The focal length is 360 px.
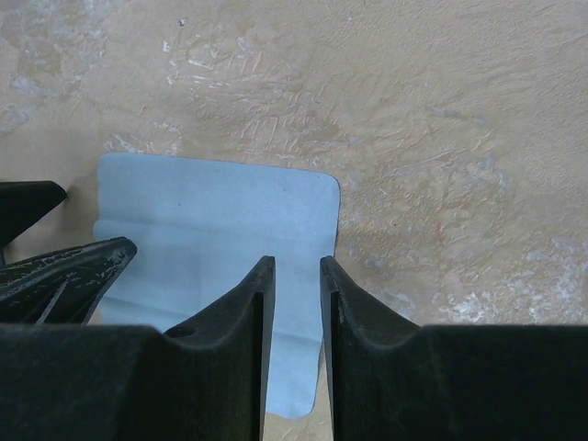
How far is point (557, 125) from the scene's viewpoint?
0.485 feet

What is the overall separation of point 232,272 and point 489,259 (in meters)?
0.13

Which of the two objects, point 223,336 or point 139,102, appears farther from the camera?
point 139,102

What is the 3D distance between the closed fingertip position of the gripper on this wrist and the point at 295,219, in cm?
3.6

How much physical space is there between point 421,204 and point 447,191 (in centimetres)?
1.3

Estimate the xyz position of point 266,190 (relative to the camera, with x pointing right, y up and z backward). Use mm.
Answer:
(-17, 17, -181)

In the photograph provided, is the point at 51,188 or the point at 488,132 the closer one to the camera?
the point at 488,132

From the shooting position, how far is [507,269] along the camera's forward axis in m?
0.16

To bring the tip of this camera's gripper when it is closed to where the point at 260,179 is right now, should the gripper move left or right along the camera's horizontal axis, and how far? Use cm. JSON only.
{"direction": "left", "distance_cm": 1.9}

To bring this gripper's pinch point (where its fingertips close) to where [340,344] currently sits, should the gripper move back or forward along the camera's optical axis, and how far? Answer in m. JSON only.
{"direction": "back", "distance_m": 0.071}

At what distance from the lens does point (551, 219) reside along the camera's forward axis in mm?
155

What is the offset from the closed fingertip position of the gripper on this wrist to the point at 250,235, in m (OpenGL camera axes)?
(-0.025, 0.010, -0.038)

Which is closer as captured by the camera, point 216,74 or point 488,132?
point 488,132

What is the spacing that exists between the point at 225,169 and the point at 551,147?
14.8 cm

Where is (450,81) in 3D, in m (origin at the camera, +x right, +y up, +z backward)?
(0.065, 0.062, -0.154)

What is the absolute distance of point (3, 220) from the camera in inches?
7.18

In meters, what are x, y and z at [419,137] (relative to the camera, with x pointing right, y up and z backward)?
(0.053, 0.039, -0.161)

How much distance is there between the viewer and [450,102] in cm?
15.5

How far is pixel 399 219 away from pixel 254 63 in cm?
10.1

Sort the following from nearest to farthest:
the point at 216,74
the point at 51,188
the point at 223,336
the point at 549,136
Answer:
the point at 223,336, the point at 549,136, the point at 216,74, the point at 51,188

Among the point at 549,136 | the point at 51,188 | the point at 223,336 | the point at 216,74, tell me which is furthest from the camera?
the point at 51,188

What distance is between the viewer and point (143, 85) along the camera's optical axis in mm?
185

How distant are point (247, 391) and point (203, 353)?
3.6 centimetres

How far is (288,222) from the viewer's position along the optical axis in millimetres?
181

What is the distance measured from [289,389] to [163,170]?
0.14 meters

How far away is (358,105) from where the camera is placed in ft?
0.54

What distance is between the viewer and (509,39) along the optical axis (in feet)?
0.48
